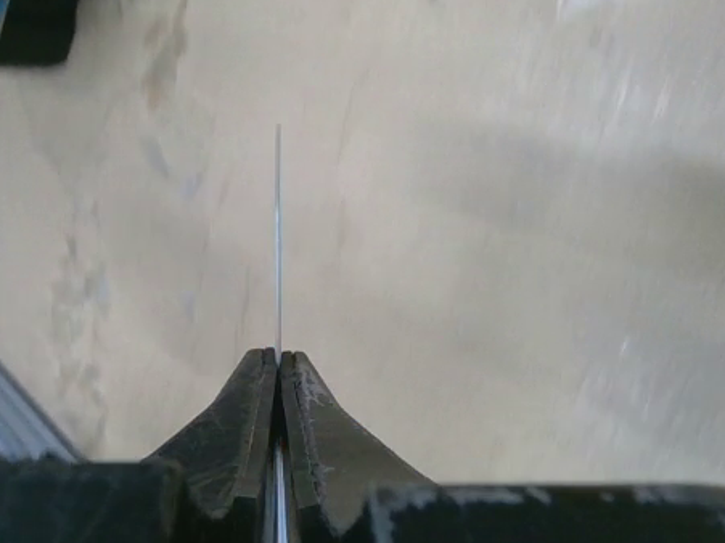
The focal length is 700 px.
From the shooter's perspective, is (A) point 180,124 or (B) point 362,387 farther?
(A) point 180,124

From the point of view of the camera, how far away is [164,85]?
15.82 inches

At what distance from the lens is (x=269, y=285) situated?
0.361m

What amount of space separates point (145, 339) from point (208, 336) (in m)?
0.073

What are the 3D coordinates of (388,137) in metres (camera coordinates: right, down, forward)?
(0.010, -0.057, 0.297)

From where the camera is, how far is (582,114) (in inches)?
9.50

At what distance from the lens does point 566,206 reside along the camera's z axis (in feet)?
0.818

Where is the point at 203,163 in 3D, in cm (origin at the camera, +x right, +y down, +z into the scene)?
(-9.0, -6.1, 38.6)

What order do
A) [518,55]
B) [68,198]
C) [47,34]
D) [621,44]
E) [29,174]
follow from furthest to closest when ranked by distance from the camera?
[29,174], [68,198], [47,34], [518,55], [621,44]

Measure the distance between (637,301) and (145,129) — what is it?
0.307m

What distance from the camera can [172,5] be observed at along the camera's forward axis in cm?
38.8

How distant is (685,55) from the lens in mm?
218

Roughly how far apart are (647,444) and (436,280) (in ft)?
0.315

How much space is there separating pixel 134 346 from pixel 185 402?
0.064m

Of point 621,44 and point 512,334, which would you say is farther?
point 512,334

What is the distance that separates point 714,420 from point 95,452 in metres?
0.442

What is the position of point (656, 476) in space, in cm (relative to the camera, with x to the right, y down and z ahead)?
(9.6, 6.7, 24.1)

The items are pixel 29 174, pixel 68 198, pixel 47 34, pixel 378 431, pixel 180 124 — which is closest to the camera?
pixel 378 431

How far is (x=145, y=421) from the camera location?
1.524 feet

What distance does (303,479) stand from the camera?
79mm

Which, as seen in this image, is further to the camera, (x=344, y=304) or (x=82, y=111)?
(x=82, y=111)

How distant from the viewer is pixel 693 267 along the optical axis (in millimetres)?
225

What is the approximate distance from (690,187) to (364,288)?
0.463 ft
